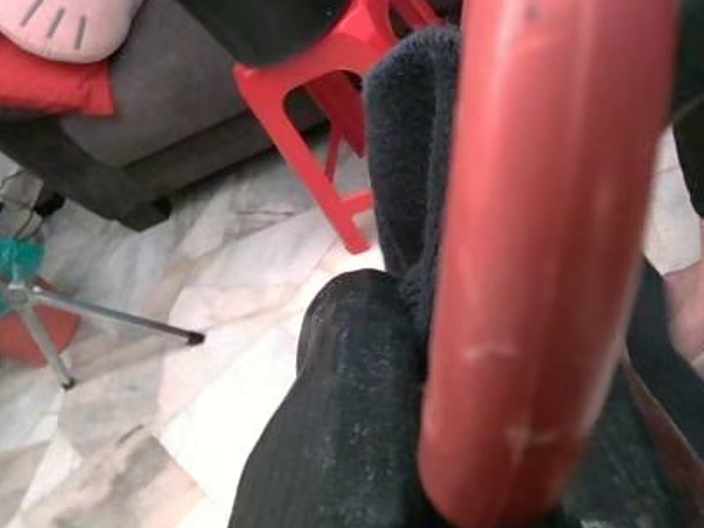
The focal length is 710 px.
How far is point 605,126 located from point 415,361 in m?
0.031

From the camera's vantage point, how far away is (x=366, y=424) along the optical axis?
6.2 centimetres

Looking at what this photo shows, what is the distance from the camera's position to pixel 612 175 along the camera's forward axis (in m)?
0.053

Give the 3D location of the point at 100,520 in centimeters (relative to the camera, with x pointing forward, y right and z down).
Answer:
(132.8, -46.2, 47.2)

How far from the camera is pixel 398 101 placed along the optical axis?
0.090m

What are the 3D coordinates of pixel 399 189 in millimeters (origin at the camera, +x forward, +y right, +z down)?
(95, 7, -10)

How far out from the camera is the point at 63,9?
1.444m

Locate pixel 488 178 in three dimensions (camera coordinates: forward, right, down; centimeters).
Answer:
(5.6, 1.1, -0.7)

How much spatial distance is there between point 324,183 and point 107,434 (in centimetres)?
69.7

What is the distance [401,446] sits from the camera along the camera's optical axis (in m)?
0.062

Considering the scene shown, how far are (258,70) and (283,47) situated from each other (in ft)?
0.250

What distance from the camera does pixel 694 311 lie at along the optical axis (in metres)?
0.751

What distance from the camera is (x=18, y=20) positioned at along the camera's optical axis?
142.8cm

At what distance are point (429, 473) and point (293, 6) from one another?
101.5 centimetres

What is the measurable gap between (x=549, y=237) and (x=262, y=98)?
1132 millimetres

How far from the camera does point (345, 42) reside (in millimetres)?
1061

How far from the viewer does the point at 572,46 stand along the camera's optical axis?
0.051 m

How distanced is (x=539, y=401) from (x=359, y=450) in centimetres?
1.6
